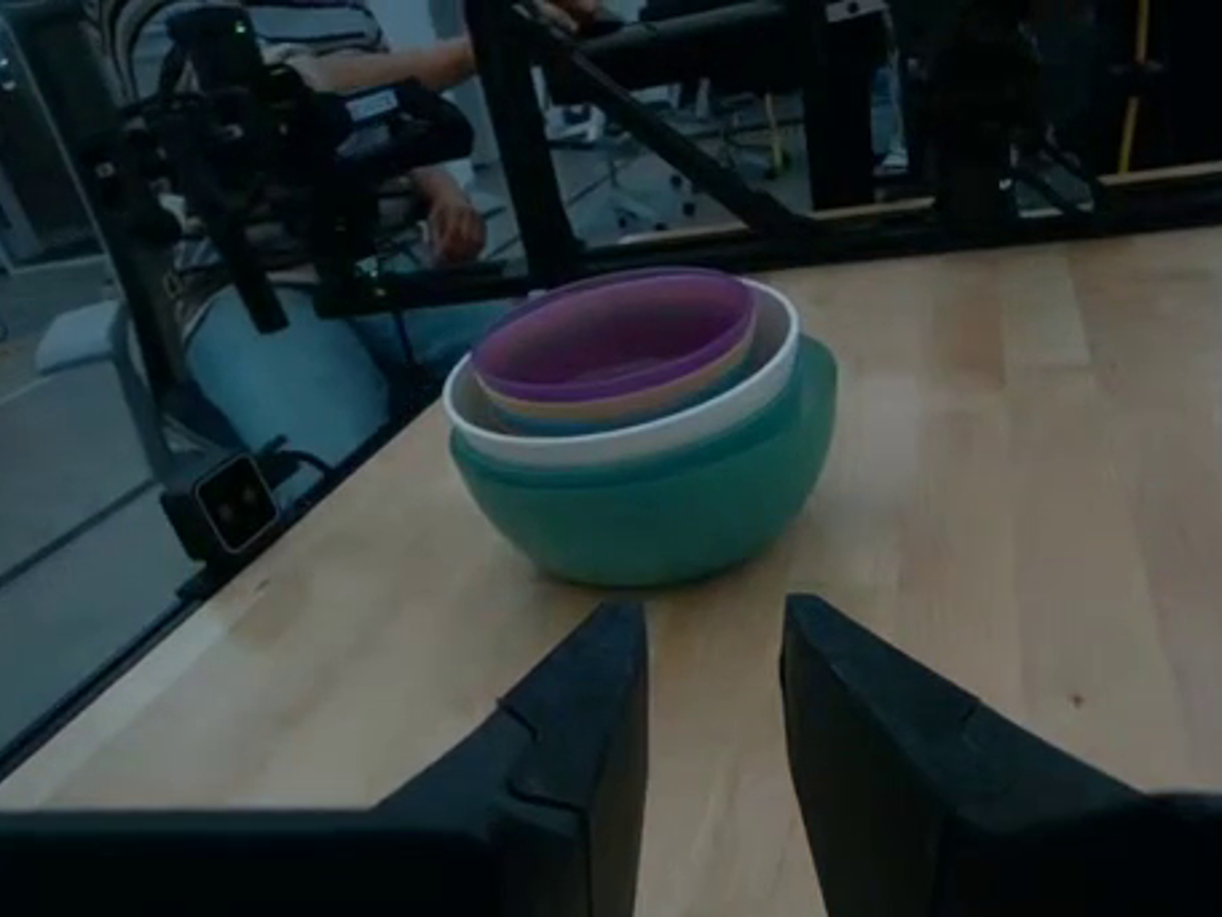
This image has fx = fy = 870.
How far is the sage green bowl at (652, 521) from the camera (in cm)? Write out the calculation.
Physical span ≈ 13.8 cm
Edge pixels: (500, 527), (830, 436)
Span in the image = √((830 − 500)² + (527 − 436)²) = 342 px
Depth = focal length × physical span / span in the image = 870 × 13.8 / 342 = 35.1 cm
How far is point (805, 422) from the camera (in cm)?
33.5
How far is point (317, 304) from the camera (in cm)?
89.2
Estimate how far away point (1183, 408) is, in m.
0.41
